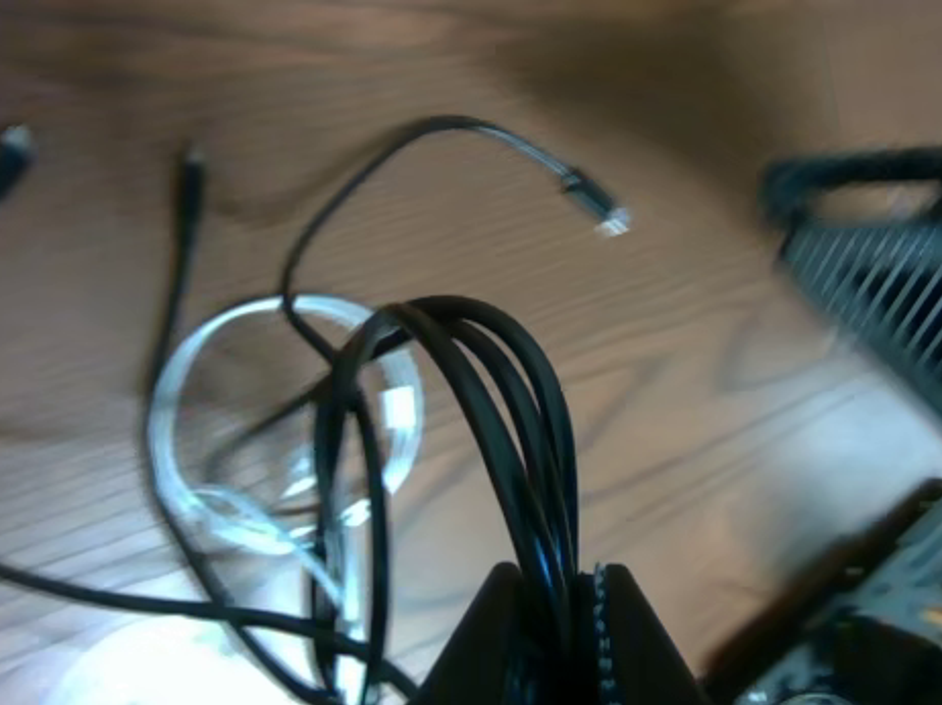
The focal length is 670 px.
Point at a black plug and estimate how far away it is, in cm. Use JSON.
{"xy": [582, 186], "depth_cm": 34.6}
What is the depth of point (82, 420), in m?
0.231
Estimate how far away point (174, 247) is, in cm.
24.5
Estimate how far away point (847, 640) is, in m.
0.425
